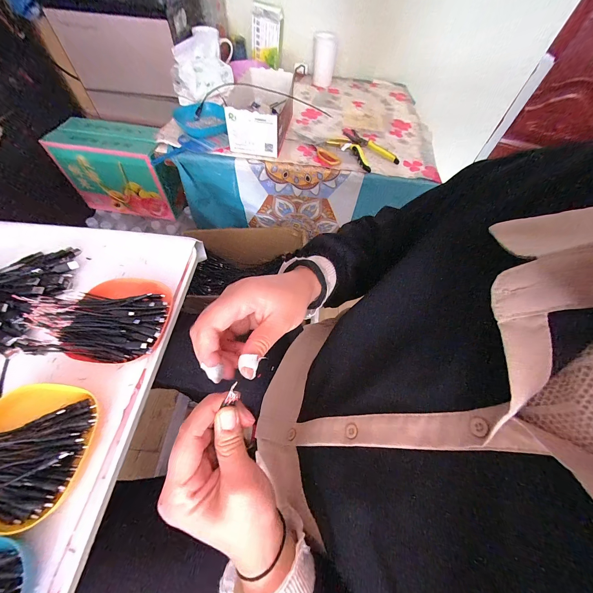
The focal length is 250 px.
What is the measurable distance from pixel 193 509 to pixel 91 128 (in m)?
1.034

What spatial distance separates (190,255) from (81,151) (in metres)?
0.588

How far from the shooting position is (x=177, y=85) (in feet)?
2.247

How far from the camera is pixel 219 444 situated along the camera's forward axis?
0.614 ft

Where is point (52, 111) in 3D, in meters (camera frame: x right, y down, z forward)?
(-0.705, -0.534, 0.726)

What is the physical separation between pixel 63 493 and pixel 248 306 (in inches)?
11.77

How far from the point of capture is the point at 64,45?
0.657m

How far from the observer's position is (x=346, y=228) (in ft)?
1.224

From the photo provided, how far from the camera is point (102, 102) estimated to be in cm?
77.5

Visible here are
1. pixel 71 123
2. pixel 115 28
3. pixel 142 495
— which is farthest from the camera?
pixel 71 123

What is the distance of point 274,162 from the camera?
625mm

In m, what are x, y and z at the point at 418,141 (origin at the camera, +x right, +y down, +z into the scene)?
(0.348, -0.442, 0.716)

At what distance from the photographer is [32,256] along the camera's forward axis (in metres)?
0.450

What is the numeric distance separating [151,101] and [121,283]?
68.8cm

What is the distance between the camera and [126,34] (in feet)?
2.010

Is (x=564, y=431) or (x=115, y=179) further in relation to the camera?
(x=115, y=179)

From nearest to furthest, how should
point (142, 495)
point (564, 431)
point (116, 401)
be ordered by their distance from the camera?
point (564, 431) → point (116, 401) → point (142, 495)

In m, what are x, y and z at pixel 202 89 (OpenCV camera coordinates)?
(-0.260, -0.572, 0.692)

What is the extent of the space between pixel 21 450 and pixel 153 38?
0.857 metres

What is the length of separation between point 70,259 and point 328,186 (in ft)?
1.872

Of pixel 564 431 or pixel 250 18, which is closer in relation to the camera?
pixel 564 431

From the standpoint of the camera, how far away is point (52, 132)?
729 millimetres
